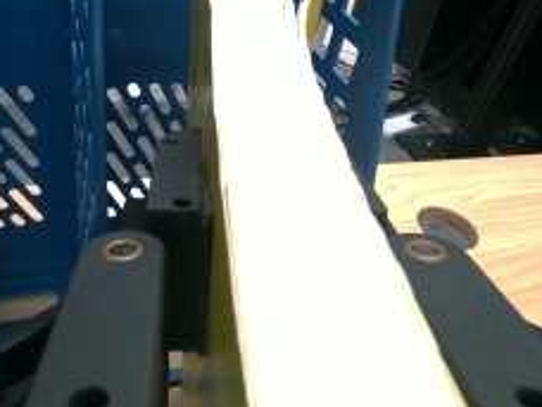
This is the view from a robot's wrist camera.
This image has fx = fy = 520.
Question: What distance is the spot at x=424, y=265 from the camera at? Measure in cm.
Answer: 7.9cm

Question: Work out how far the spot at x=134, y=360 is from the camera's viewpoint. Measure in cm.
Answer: 5.6cm

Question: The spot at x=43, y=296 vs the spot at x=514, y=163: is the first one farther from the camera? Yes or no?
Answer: No

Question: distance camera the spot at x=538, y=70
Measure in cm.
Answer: 150.5cm

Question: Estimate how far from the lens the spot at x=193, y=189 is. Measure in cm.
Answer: 9.3cm

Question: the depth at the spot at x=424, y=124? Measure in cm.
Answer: 180.6cm

